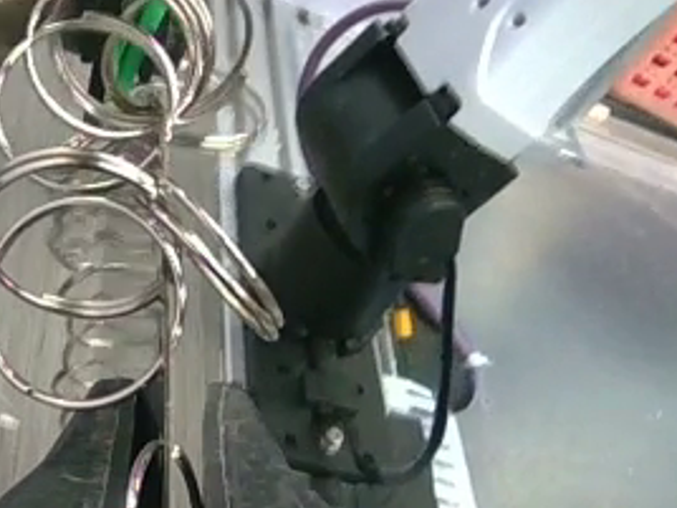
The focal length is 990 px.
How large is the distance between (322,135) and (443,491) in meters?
0.179

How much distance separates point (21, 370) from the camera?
40.3 cm

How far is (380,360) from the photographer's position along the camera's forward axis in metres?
0.526

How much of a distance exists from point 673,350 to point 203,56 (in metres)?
0.586

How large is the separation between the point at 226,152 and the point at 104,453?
474 millimetres

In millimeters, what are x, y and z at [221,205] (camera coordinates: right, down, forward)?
(-66, -26, 546)

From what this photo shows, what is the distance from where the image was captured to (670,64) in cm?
87.1

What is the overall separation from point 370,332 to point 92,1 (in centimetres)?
37.4

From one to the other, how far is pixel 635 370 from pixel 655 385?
0.015 meters

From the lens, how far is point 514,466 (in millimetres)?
519

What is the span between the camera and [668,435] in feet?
1.980

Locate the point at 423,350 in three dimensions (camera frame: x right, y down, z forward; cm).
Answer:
(4.4, 5.2, 54.9)

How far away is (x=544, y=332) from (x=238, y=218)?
0.201 meters

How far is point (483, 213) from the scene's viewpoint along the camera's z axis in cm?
67.5

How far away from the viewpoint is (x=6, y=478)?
0.365 meters

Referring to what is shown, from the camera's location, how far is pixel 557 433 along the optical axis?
0.553 m

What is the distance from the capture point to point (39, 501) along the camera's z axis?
9.2 cm

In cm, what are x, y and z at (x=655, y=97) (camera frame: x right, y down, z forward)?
(26.3, -13.1, 89.4)
